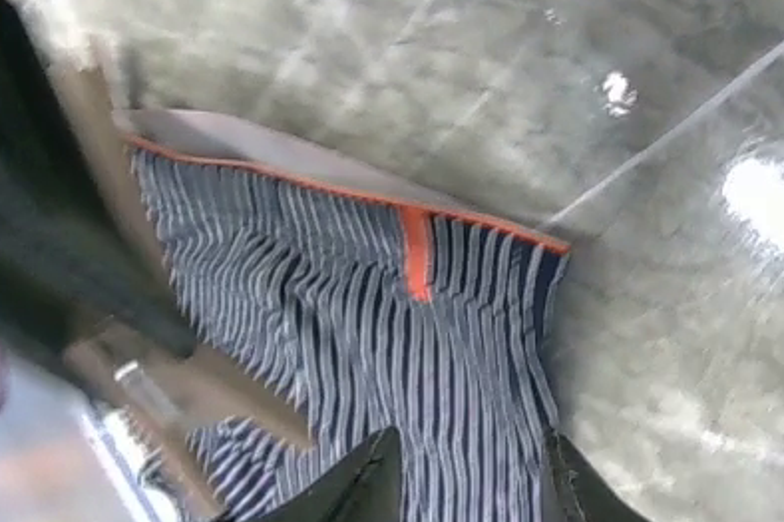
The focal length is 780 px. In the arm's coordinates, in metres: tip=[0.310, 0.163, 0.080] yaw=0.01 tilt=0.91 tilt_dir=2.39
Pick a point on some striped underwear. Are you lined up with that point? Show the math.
Striped underwear: pixel (392, 315)
Going straight down, the gripper lands at: (668, 365)
Offset right in the image ≈ -0.106 m
Offset up in the image ≈ -0.005 m, after correcting for the viewing angle (in raw pixels, the point is above the landing spot)
Image right, in the arm's axes = (cos(yaw), sin(yaw)) = (cos(0.01), sin(0.01)) = (1.000, 0.010)
Image up, in the arm's axes = (-sin(yaw), cos(yaw)) = (-0.010, 1.000)
Move = offset right · image right + offset up · image up = -0.106 · (1.000, 0.010) + (-0.005) · (-0.010, 1.000) = (-0.106, -0.006) m
Goal = tip + move = (0.310, 0.163) + (-0.106, -0.006) = (0.204, 0.157) m
Distance to move = √((-0.106)² + (-0.006)²) = 0.106 m
Lined up (within 0.02 m)? 0.106 ≥ 0.02, so no
